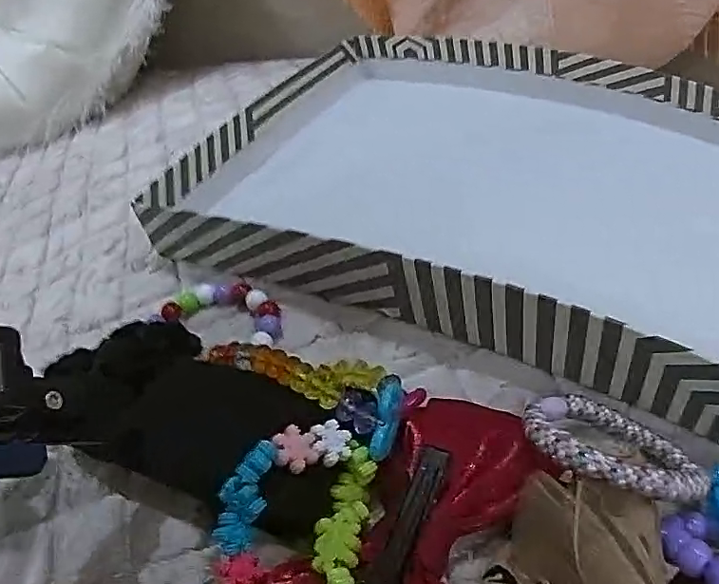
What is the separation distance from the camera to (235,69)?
56.5 centimetres

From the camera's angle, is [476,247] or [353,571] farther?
[476,247]

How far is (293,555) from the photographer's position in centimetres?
16.0

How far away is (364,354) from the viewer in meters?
0.224

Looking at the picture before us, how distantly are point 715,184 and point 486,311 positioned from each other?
0.613ft

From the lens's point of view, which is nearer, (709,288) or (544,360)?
(544,360)

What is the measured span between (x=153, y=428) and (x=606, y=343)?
0.485 feet

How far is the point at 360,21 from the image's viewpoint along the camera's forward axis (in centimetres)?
52.2

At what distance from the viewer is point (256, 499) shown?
15.0 centimetres

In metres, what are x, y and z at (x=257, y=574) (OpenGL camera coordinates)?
(-0.027, -0.077, -0.145)

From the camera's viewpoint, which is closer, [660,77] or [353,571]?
[353,571]

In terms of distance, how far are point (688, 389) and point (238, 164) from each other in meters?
0.264

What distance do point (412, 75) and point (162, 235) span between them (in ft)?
0.733

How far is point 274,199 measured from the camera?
0.317 metres

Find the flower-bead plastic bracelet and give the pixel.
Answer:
(302, 553)

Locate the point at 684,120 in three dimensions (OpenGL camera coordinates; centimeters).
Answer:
(19.9, 11.9, -31.3)

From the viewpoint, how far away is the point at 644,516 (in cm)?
13.0

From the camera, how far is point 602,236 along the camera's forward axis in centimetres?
25.3
